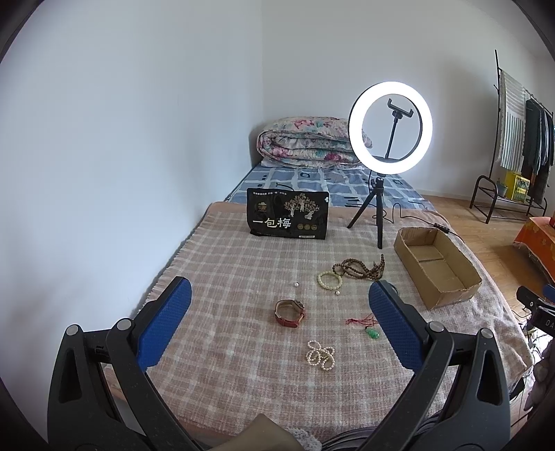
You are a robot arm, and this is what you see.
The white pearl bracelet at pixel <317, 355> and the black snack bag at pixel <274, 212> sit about 40.7 centimetres from each other.
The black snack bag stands 12.7 centimetres high.
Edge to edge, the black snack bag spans 13.8 centimetres.
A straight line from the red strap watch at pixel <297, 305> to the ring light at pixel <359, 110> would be 45.5 centimetres long.
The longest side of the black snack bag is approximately 23.5 centimetres.
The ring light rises 44.3 centimetres from the bed.
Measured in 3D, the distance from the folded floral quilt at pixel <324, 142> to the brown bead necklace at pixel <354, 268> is 98.5 centimetres.
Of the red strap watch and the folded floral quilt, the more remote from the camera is the folded floral quilt.
